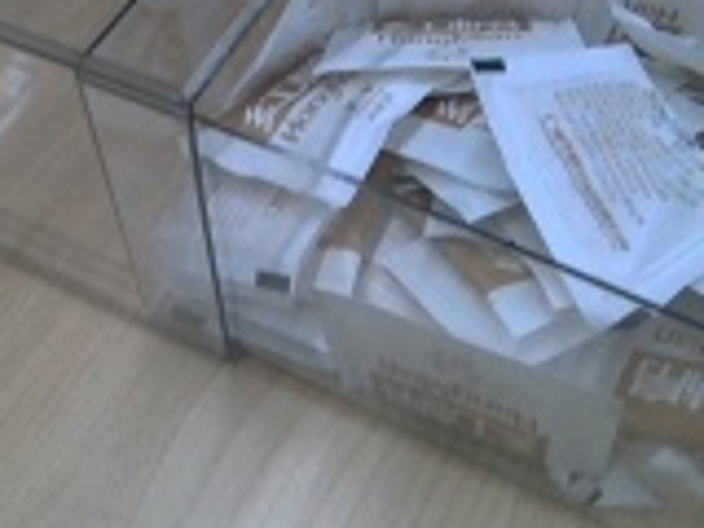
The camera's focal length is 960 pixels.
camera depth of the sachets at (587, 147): 217 millimeters
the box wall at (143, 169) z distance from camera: 202 millimeters
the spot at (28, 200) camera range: 242 millimeters
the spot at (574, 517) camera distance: 250 millimeters
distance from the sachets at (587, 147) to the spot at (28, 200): 139 millimeters
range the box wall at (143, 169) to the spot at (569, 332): 97 millimeters
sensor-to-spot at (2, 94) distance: 200 millimeters
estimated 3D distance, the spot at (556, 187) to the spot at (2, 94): 122 millimeters
